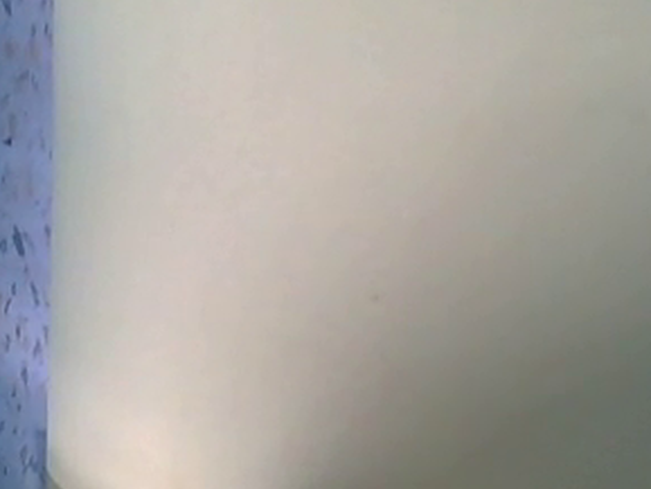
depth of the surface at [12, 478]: 14.5 cm
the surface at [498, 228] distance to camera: 7.4 cm
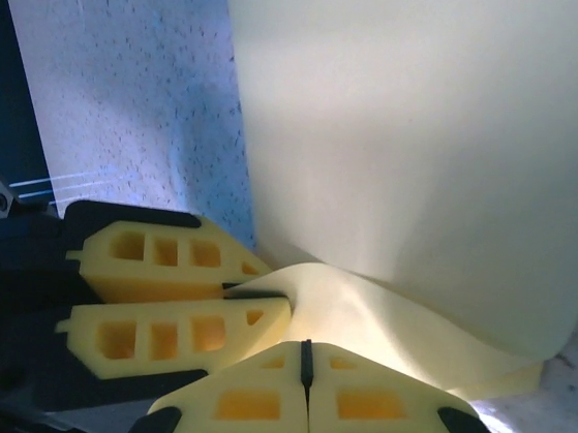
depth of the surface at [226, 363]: 10.8 cm
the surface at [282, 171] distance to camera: 12.4 cm
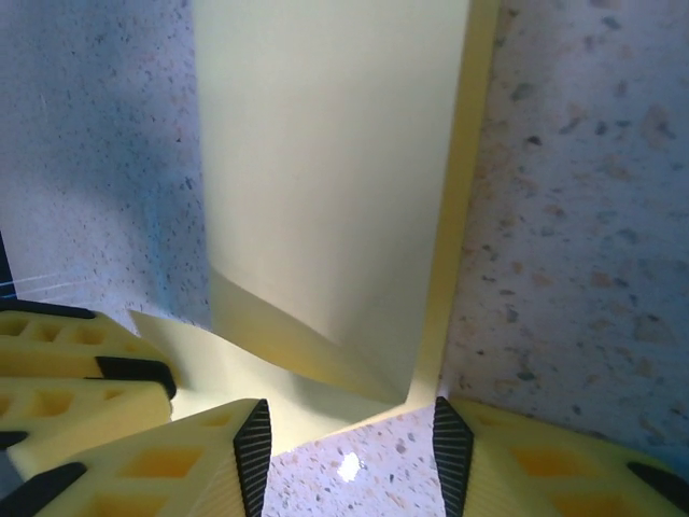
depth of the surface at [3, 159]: 41.6 cm
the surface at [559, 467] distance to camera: 6.7 cm
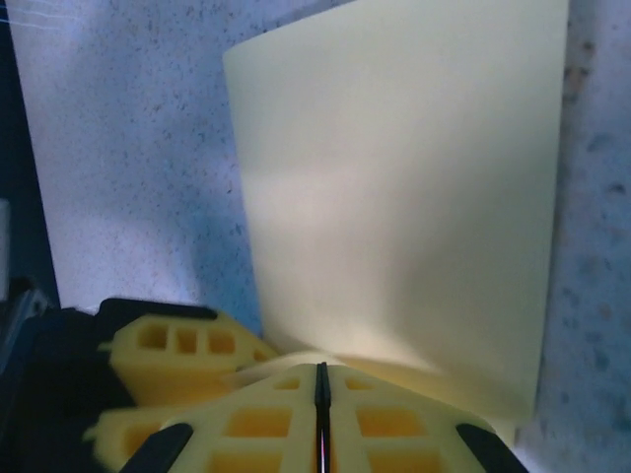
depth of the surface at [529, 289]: 7.7 cm
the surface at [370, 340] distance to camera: 11.1 cm
